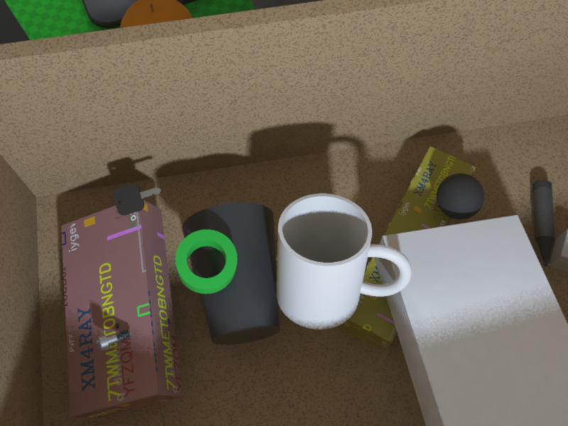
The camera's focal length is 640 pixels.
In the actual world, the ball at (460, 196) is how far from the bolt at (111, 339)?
~324 millimeters.
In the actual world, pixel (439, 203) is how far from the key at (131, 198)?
~279 millimeters.
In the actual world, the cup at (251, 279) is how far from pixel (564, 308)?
~306 millimeters.
